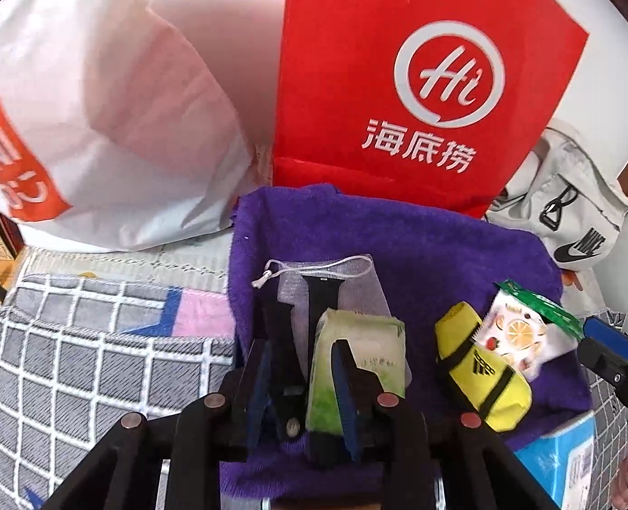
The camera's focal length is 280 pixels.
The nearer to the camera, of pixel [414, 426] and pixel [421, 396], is pixel [414, 426].
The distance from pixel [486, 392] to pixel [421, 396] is 5 cm.
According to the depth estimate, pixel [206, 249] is 21 cm from the camera.
